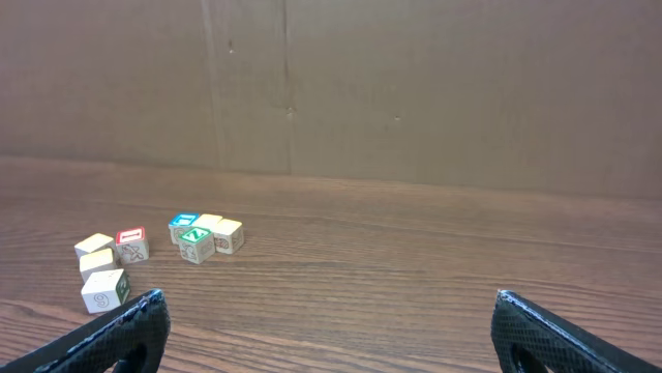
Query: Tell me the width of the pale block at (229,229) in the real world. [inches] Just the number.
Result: 1.4
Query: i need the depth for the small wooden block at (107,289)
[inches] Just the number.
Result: 12.8
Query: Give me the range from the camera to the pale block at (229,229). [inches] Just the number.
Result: 16.5
